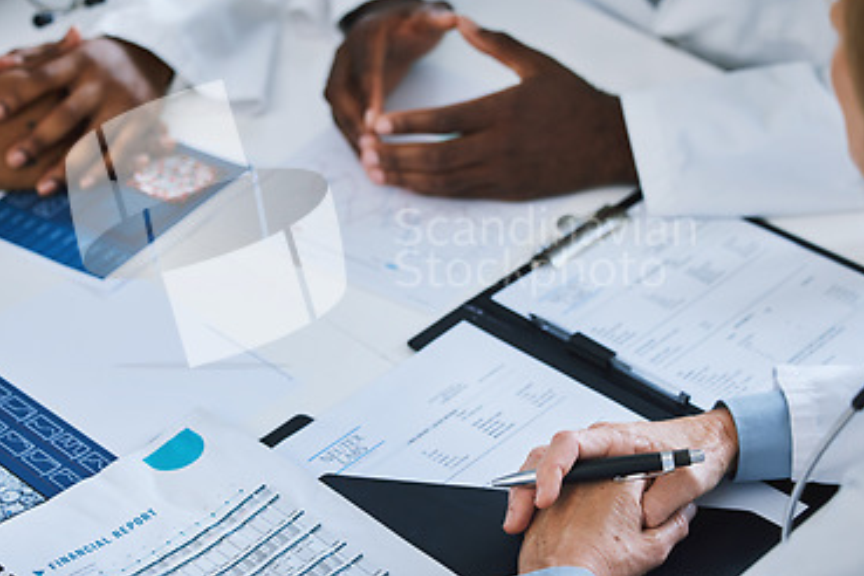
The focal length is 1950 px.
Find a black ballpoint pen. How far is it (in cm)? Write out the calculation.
Location: (614, 467)
Opposite edges: (492, 483), (703, 457)
Size in the image = √((703 − 492)² + (483 − 457)²) = 213 px
Actual size ≈ 13.4 cm
Distance = focal length × actual size / size in the image = 1950 × 13.4 / 213 = 122.7 cm
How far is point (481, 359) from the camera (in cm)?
136.5
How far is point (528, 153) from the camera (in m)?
1.541
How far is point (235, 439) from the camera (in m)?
1.305
